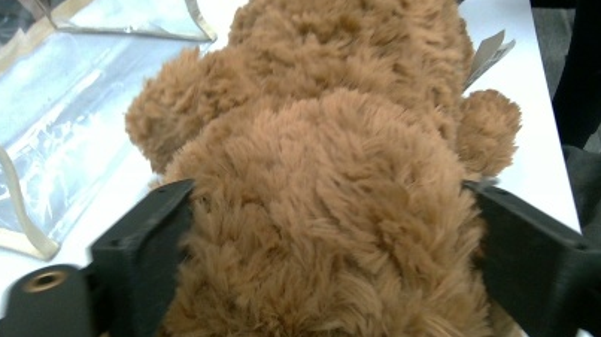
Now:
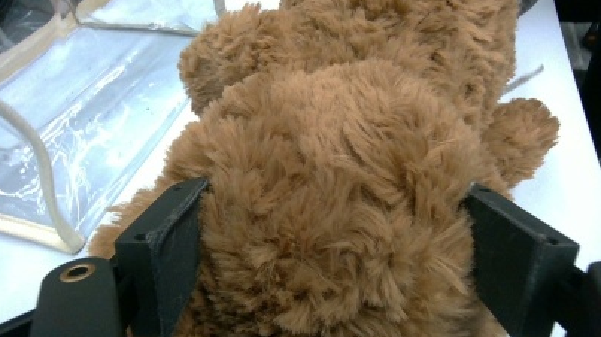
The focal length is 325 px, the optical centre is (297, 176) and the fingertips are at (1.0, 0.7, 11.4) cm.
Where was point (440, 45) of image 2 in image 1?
[398, 54]
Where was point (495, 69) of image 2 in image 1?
[453, 66]
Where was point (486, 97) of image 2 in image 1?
[453, 95]
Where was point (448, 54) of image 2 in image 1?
[407, 62]
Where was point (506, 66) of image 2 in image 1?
[462, 59]
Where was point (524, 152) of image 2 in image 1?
[498, 141]
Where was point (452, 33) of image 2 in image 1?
[405, 40]
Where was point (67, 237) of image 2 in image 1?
[39, 244]
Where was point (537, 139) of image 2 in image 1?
[506, 125]
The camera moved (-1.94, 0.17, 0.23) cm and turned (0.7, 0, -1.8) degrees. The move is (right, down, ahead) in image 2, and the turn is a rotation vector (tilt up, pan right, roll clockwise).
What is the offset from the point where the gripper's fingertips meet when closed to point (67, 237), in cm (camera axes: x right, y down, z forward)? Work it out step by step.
Match in image 1: (39, 244)
Lens distortion: small
With the camera's turn undone = (39, 244) rotated by (-0.7, 0, 1.8) degrees = (36, 240)
Parallax in x = 36 - 67 = -31 px
Pixels from centre = 36 - 297 = -261 px
Depth = (focal length * move right - pixels from centre * move ahead) / parallax = (325 * (-1.94) - (-261) * 0.23) / (-31) = (-630.5 - (-60.03)) / (-31) = -570.47 / (-31) = 18.4 cm
Right of the camera = (x - centre x) * depth / focal length = (67 - 297) * 18.4 / 325 = -13.0 cm
Down from the camera = (y - centre y) * depth / focal length = (237 - 176) * 18.4 / 325 = 3.5 cm
From the fingertips = (right, down, depth) - fingertips = (-13.0, 3.5, 18.4) - (1.0, 0.7, 11.4) = (-14.0, 2.8, 7.0) cm
Between the fingers? no
